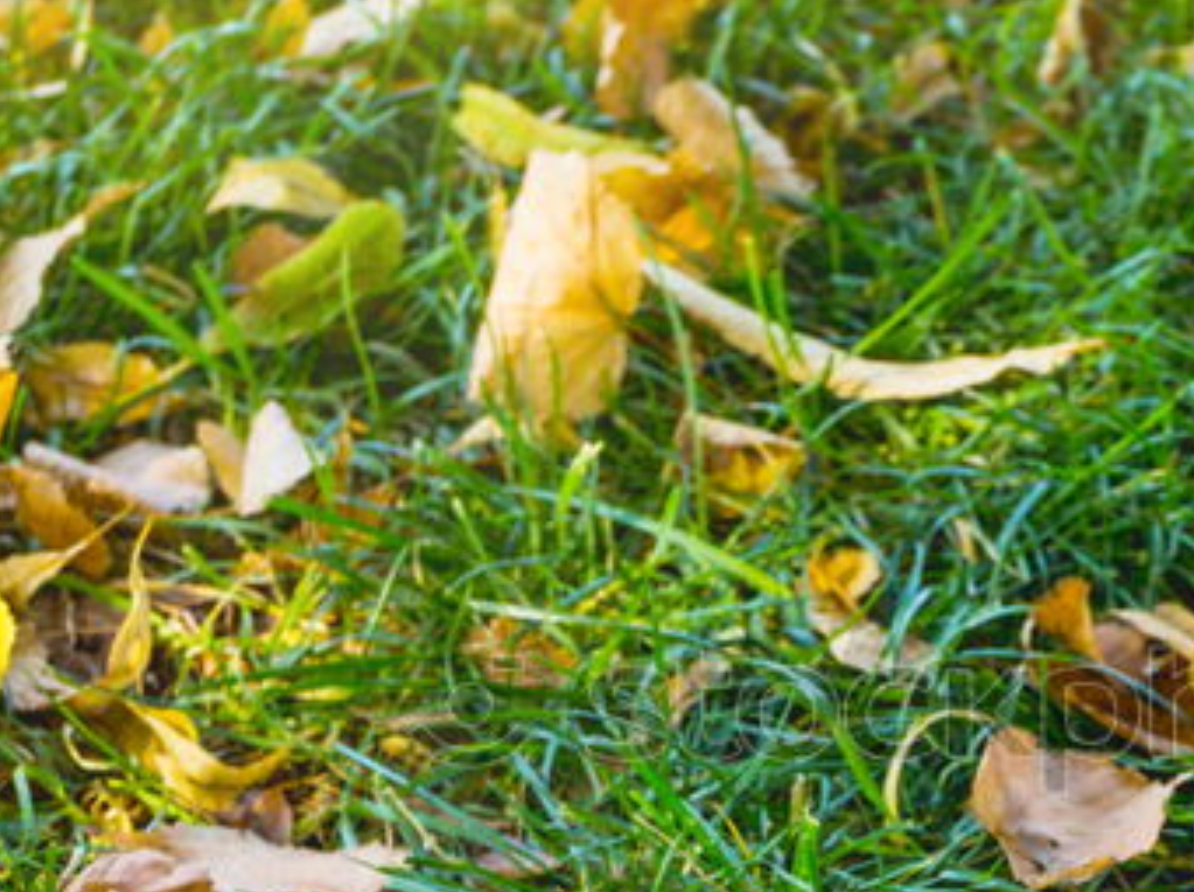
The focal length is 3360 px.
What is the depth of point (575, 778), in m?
0.645
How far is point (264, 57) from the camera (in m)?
0.773
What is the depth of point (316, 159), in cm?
75.6
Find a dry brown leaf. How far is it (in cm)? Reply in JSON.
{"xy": [838, 358], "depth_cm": 70.2}
